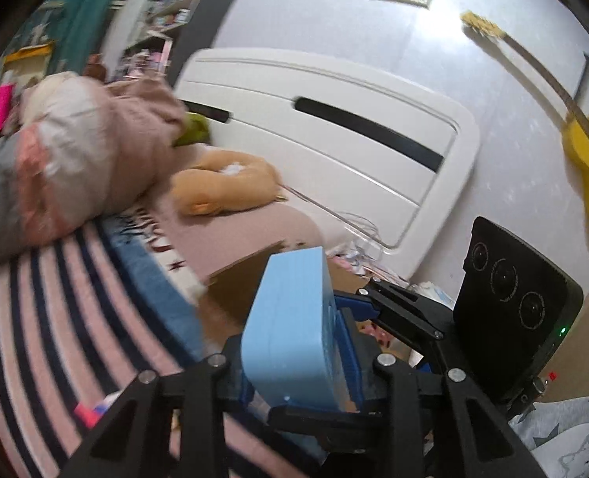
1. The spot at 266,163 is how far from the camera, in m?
The spot at 266,163 sits about 0.73 m away.
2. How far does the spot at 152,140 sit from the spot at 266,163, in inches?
~14 in
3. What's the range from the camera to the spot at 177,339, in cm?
About 33 cm.
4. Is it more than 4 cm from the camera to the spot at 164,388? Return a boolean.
True
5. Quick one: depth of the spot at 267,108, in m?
0.82 m from the camera.
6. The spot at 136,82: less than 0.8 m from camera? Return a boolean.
True
